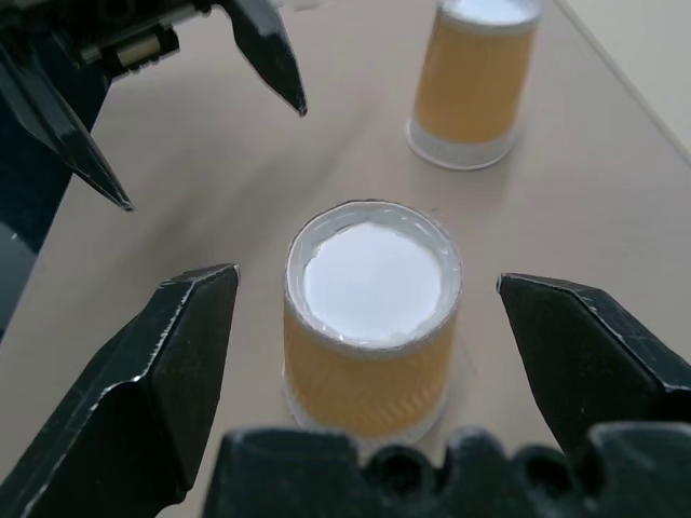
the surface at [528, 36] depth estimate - 21.4cm.
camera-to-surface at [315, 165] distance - 27.4cm.
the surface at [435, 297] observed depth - 12.9cm.
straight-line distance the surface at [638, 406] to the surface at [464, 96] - 20.6cm.
